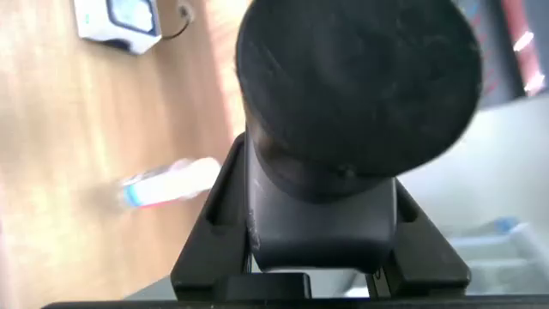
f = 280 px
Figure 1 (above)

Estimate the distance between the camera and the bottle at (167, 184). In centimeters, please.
36.4
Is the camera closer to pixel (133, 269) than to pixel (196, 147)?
yes
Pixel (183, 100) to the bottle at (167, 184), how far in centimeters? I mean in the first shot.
33.9
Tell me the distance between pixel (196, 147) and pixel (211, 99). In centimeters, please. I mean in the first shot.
15.6
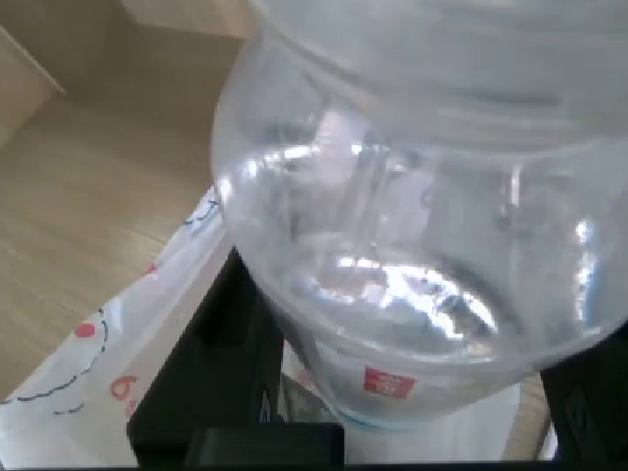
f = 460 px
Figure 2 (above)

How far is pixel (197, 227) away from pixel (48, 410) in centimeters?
13.3
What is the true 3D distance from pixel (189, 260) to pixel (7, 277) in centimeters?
27.6
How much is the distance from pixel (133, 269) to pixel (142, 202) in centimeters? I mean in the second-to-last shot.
15.5
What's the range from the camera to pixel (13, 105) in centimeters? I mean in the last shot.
59.7
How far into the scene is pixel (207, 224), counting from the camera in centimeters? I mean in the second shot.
31.6
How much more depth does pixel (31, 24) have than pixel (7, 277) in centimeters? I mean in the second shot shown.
8.4
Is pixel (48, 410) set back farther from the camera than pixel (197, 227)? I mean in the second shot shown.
no
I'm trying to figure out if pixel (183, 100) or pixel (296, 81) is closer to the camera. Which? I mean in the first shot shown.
pixel (296, 81)
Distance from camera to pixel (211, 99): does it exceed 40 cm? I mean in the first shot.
yes
